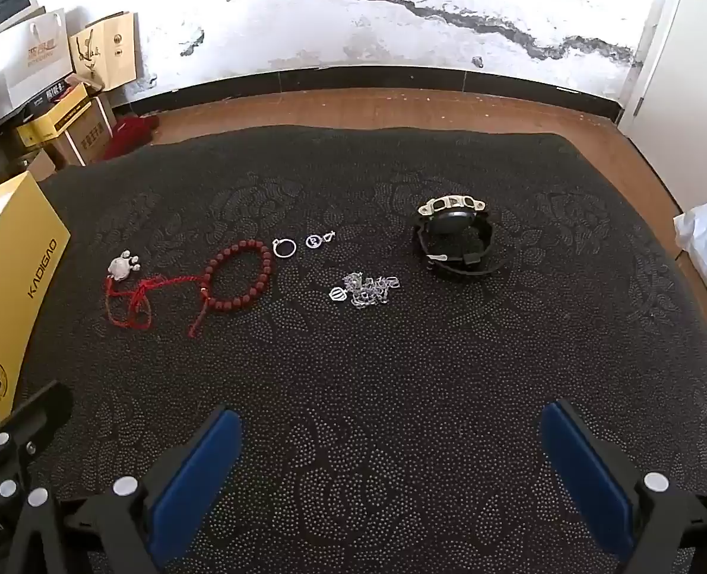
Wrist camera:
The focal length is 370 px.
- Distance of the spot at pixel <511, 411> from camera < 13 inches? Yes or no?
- Yes
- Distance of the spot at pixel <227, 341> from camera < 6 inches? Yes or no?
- No
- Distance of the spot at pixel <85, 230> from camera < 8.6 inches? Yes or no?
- No
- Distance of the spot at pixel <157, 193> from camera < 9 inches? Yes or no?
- No
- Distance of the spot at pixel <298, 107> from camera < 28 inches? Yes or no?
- No
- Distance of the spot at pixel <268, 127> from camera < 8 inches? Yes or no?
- No
